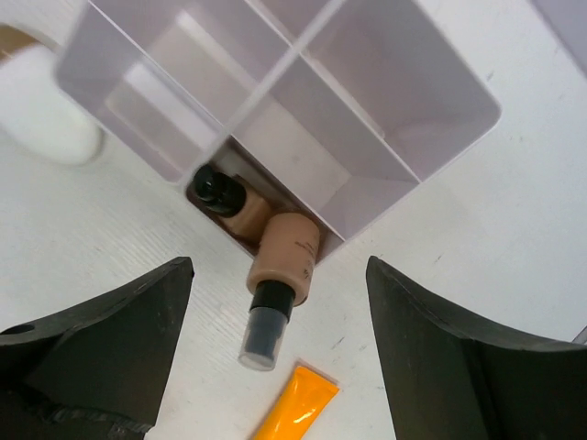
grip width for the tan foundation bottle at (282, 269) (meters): 0.03
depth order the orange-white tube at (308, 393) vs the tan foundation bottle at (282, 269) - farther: orange-white tube
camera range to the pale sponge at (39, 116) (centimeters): 25
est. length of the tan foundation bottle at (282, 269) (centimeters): 9
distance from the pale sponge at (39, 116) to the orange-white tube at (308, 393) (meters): 0.30
